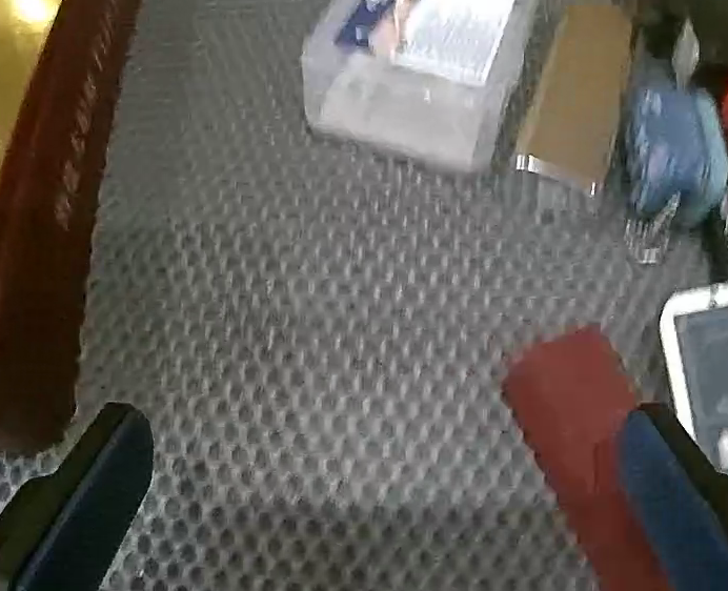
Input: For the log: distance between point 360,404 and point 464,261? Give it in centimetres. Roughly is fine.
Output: Close to 5 cm.
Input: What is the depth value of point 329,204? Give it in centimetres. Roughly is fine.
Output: It's about 18 cm away.
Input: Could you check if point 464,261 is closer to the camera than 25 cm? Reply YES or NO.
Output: YES.
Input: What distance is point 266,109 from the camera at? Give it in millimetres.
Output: Close to 198 mm.
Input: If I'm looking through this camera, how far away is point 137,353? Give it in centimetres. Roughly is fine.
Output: 17 cm.
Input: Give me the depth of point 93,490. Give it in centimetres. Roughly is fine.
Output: Somewhere near 9 cm.
